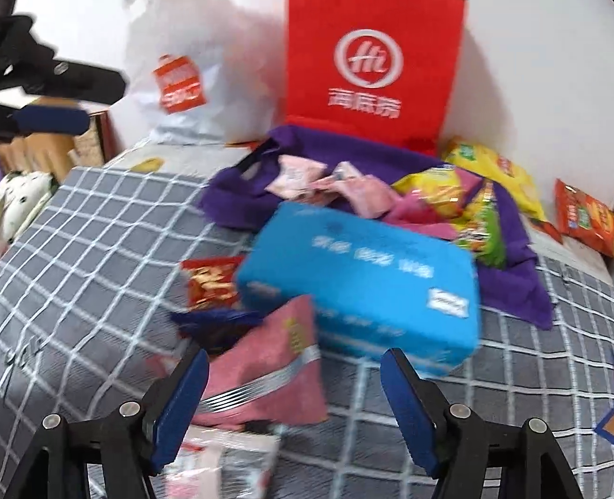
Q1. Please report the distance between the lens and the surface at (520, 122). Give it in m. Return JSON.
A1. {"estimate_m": 0.362}

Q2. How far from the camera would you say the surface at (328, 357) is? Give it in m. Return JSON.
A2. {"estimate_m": 0.191}

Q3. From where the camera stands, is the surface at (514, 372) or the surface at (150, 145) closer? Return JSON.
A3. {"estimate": "surface at (514, 372)"}

